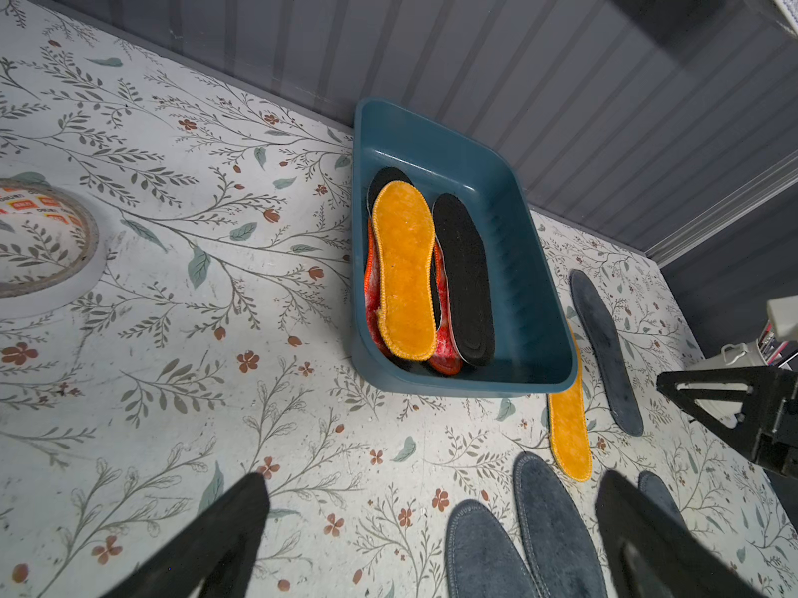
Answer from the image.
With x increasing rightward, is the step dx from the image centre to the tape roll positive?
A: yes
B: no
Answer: B
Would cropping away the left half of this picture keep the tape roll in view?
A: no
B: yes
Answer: A
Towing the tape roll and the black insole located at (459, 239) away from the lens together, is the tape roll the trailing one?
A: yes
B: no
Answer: A
